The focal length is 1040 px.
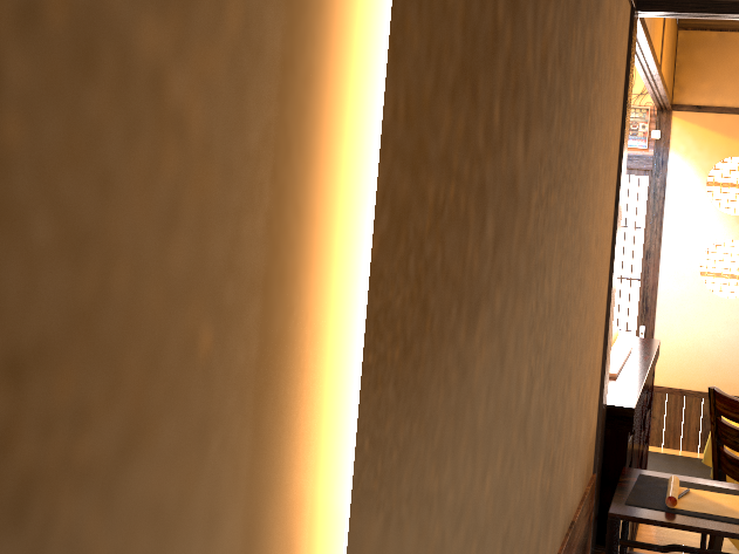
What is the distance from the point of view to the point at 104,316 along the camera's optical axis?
0.70 m

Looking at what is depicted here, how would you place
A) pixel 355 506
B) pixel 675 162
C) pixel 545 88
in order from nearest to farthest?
pixel 355 506, pixel 545 88, pixel 675 162

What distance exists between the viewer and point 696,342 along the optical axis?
746 cm

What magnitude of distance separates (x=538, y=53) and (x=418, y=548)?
3.11ft

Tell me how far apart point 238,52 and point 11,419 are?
1.20 feet

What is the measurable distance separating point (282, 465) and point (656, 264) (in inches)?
268

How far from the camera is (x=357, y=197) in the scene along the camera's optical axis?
120 centimetres

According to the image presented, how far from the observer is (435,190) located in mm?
1274

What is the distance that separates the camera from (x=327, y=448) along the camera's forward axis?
3.91 ft

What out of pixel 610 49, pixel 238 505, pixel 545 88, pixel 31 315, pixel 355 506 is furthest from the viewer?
pixel 610 49

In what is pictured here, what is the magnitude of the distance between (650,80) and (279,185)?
5.26 meters

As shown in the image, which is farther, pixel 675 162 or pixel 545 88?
pixel 675 162

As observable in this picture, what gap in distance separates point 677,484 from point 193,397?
2968mm

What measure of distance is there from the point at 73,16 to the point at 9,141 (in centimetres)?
9

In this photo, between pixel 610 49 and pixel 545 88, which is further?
pixel 610 49

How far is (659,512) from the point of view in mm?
3297

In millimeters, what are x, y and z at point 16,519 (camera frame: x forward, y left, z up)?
(634, 207, -141)

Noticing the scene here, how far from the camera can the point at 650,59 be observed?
4892mm

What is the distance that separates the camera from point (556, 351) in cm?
253

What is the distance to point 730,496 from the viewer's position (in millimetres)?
3526

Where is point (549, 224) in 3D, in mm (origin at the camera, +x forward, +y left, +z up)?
(2223, -389, 113)

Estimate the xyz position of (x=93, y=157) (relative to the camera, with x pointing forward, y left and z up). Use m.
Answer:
(0.66, 0.18, 0.08)

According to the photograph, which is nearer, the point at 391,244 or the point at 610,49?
the point at 391,244
